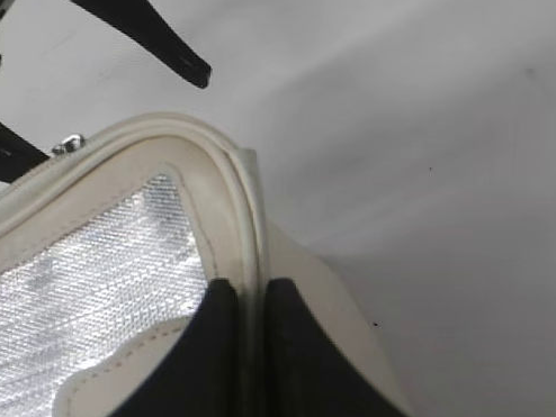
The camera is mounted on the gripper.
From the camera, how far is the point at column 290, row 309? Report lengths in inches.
4.0 in, roughly.
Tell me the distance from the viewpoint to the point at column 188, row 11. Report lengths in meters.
Estimated at 0.351 m.
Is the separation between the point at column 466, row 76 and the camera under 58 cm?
Yes.
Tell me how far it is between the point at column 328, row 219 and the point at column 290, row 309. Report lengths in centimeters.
Looks like 16.3 cm.
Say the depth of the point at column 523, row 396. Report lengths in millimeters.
Depth: 207 mm.
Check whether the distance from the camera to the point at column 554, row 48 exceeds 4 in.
Yes.
